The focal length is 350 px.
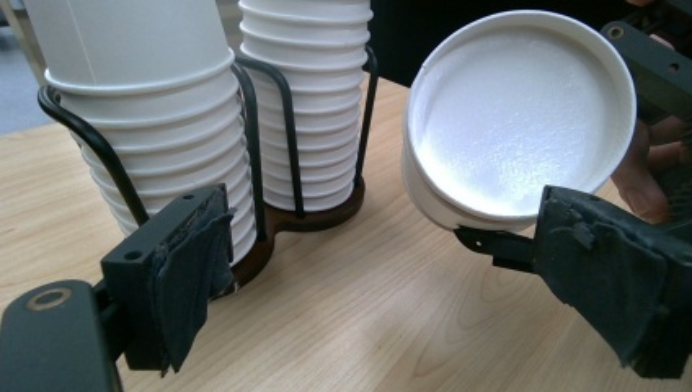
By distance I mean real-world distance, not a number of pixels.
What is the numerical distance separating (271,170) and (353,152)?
6.6 centimetres

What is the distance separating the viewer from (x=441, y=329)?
0.222 meters

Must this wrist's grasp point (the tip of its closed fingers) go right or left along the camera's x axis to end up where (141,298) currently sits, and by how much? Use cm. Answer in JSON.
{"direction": "left", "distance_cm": 4.8}

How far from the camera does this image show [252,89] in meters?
0.201

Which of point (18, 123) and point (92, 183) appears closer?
point (92, 183)

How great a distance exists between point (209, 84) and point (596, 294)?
0.559 ft

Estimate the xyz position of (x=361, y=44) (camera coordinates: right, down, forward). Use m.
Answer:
(0.011, -0.097, 0.228)

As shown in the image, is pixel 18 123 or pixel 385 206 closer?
pixel 385 206

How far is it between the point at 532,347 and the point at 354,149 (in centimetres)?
18.1

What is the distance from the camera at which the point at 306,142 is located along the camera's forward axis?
24.9 cm

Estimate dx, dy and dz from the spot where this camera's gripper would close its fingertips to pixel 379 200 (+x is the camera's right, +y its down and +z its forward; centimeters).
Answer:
(2.2, -0.2, 21.3)

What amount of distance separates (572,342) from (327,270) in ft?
0.535

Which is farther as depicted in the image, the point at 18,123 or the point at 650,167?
the point at 18,123

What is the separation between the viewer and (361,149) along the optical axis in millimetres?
298

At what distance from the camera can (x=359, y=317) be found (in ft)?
0.741

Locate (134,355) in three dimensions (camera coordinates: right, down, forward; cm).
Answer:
(-4.1, 3.1, 6.8)

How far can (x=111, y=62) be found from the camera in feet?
0.476

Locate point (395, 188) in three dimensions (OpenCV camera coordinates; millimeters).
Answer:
(50, -6, 341)

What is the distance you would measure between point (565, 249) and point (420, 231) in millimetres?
210

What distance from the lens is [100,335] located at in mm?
53

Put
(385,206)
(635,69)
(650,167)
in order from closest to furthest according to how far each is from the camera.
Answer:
(635,69) → (650,167) → (385,206)

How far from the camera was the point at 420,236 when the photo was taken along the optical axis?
28.9 cm

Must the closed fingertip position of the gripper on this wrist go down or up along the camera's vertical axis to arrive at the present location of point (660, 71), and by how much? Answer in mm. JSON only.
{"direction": "up", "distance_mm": 51}

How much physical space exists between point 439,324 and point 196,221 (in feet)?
0.615

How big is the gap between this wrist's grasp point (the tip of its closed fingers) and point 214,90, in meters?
0.113

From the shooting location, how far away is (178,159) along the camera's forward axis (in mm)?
175

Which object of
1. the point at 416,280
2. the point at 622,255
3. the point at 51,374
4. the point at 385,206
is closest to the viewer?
the point at 51,374
